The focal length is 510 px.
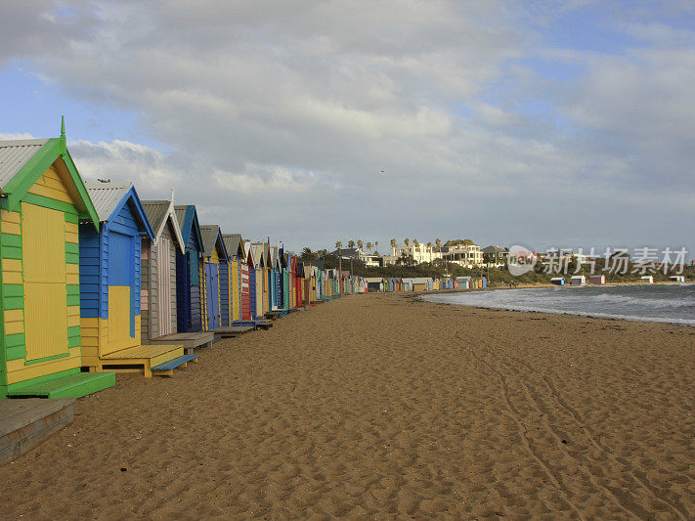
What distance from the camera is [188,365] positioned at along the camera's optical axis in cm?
1092

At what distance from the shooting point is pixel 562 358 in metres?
12.0

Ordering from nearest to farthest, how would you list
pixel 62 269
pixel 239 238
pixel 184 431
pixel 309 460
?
pixel 309 460
pixel 184 431
pixel 62 269
pixel 239 238

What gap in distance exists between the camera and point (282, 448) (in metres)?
5.48

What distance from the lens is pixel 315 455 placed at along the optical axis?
5.27m

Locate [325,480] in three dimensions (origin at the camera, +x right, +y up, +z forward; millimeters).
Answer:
(-196, -1980, 4629)

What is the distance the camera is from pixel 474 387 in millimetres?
8562

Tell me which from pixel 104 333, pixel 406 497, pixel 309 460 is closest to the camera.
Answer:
pixel 406 497

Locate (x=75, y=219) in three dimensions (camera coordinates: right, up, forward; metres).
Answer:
(-4.17, 0.63, 7.77)

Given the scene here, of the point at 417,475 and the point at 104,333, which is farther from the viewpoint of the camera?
the point at 104,333

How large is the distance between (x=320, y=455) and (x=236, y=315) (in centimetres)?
1500

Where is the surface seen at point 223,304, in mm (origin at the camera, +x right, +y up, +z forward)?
(-4400, -1560, 18102)

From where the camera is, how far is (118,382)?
28.4 feet

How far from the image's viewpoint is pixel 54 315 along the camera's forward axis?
700 cm

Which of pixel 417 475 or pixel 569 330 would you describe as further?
pixel 569 330

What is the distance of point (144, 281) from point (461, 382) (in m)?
7.35

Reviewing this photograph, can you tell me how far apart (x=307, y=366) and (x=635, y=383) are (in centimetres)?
603

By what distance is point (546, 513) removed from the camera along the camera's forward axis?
408 centimetres

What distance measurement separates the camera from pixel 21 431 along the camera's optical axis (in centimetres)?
481

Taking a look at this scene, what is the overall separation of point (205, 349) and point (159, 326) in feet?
5.06

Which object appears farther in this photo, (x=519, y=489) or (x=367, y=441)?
(x=367, y=441)

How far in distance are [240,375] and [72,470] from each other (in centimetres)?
492

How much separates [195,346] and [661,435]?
9.63 m
